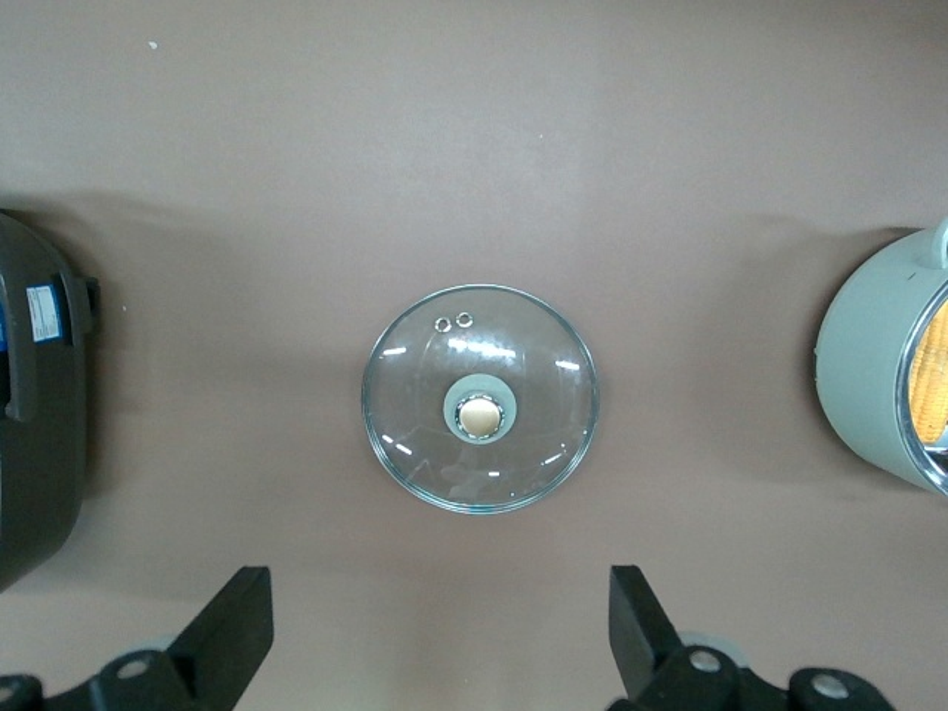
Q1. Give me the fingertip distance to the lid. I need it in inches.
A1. 13.7 in

